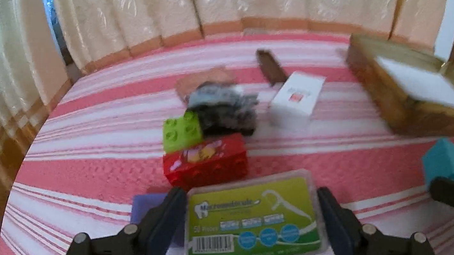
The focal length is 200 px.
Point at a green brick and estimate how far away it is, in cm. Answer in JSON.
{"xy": [182, 132], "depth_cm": 14.7}
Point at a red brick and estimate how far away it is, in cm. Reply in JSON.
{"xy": [206, 164], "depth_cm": 13.6}
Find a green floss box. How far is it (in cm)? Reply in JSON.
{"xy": [254, 226], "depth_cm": 9.4}
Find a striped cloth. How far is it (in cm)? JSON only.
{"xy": [352, 150], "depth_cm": 17.2}
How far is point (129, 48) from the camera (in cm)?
37.8
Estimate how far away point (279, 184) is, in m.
0.108
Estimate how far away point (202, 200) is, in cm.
10.9
